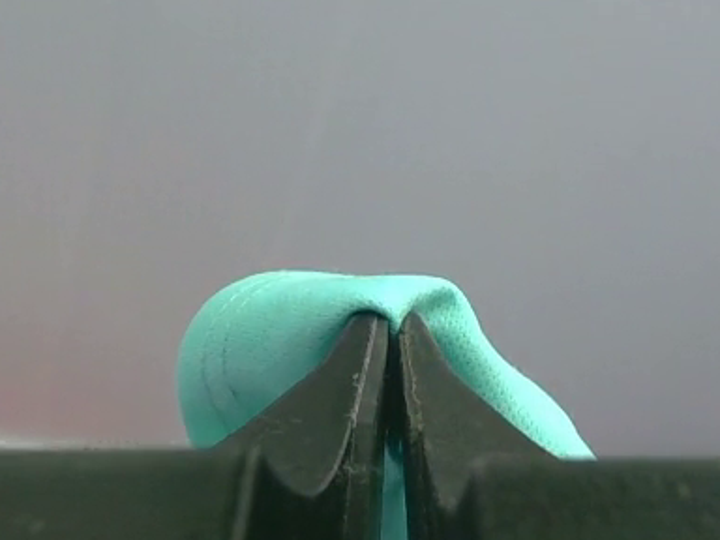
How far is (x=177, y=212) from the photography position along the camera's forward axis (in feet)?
2.242

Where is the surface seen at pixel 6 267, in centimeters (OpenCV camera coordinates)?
(-32.6, -0.3, 69.2)

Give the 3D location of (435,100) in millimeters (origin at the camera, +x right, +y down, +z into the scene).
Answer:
(69, -153, 656)

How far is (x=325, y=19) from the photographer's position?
0.613m

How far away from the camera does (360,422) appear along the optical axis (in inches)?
3.77

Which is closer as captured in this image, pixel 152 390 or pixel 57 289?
pixel 57 289

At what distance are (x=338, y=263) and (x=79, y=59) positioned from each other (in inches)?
11.53

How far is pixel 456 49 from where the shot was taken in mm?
635

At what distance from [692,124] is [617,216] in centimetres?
11.3

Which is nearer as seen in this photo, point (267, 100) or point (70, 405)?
point (267, 100)

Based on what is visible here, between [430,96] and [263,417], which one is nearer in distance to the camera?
[263,417]

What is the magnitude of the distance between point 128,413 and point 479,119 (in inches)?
18.36

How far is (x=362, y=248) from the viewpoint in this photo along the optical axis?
0.719 m

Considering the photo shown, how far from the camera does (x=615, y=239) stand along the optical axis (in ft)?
2.434

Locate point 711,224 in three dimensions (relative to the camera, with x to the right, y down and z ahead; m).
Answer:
(0.366, -0.048, 0.744)

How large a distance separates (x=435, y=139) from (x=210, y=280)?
25.4 centimetres

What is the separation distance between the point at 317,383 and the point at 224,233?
0.610 meters

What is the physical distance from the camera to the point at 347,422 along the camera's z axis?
0.091m

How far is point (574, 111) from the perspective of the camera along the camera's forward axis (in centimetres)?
67.2

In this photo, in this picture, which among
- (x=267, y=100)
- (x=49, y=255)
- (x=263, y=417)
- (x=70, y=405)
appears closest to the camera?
(x=263, y=417)

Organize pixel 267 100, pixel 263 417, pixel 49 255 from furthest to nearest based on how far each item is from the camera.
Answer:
1. pixel 49 255
2. pixel 267 100
3. pixel 263 417

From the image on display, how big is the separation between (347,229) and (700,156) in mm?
356

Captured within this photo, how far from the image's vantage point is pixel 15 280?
2.294 feet
